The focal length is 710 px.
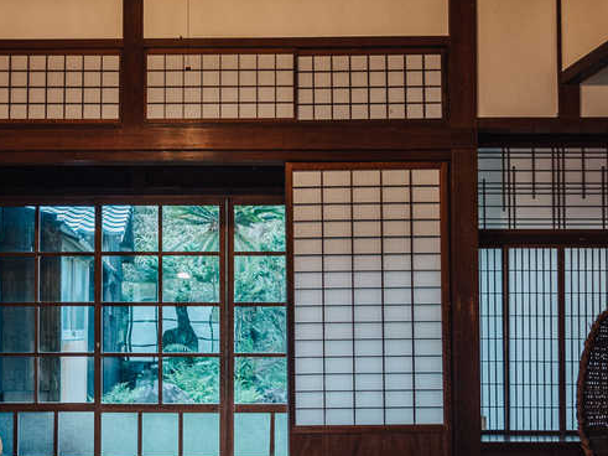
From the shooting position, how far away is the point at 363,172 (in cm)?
477

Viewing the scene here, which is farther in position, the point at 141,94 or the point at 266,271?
the point at 266,271

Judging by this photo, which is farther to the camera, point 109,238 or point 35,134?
point 109,238

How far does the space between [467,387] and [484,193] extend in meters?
1.28

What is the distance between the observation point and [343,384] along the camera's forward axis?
4.53 m

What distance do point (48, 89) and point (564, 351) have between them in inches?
147

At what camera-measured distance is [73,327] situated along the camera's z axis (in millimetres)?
5202

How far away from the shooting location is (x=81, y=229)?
5312 millimetres

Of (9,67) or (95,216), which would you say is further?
(95,216)

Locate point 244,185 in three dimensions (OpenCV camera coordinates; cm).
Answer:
(-48, -30, 548)

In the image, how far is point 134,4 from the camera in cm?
467

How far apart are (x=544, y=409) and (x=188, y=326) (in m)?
2.53

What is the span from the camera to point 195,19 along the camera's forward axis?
186 inches

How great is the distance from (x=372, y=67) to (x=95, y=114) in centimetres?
179

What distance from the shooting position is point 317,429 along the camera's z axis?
14.4 ft

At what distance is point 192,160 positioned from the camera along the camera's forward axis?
4.59m

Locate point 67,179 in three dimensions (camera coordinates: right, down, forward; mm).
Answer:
(-1807, -363, 5278)

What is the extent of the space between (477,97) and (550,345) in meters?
1.66

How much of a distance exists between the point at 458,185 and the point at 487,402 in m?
1.41

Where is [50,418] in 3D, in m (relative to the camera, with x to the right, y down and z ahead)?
(-1.94, 1.44, 5.05)

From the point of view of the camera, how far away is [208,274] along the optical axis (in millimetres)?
5409
